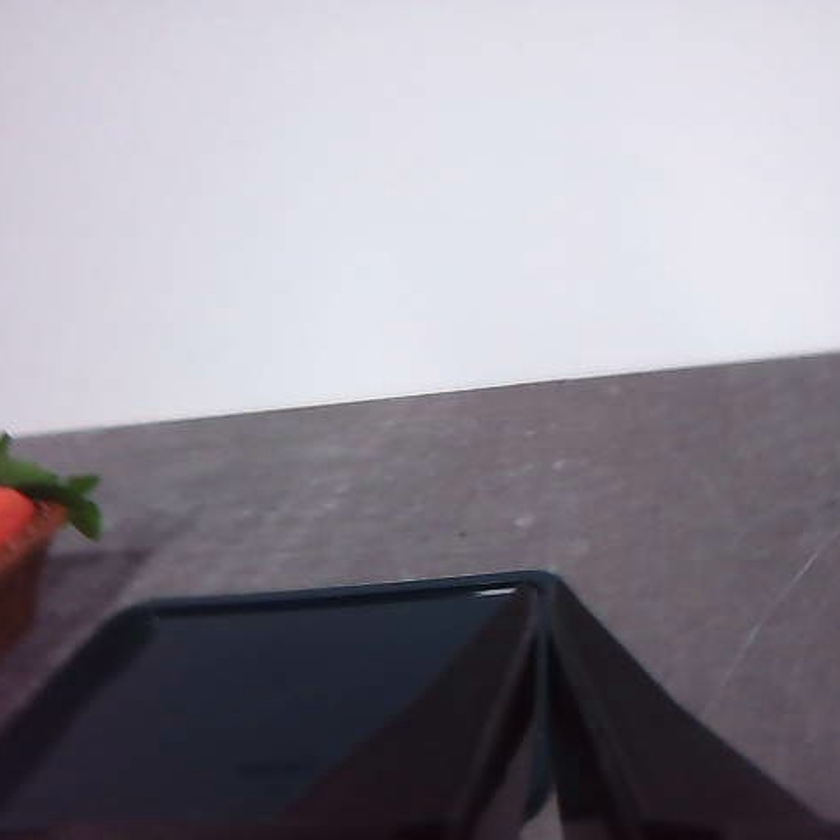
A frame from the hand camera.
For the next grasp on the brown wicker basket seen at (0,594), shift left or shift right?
left
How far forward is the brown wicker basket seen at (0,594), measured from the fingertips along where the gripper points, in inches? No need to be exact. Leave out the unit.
10
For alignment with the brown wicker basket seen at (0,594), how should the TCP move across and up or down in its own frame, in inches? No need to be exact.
left: 11; down: 7
